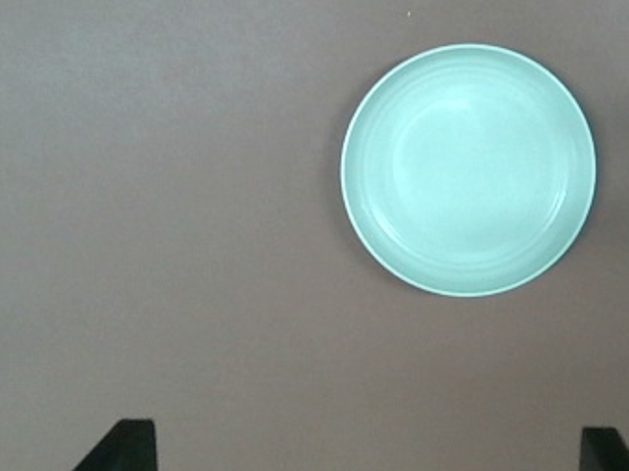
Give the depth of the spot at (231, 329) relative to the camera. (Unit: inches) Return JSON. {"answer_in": 23.3}
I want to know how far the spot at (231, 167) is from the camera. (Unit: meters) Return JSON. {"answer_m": 0.563}
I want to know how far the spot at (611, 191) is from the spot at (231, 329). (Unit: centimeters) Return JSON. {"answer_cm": 31.6}
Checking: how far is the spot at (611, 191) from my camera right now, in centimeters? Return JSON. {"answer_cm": 51.7}
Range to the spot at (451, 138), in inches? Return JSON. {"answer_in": 20.9}
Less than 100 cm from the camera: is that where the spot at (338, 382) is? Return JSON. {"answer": true}
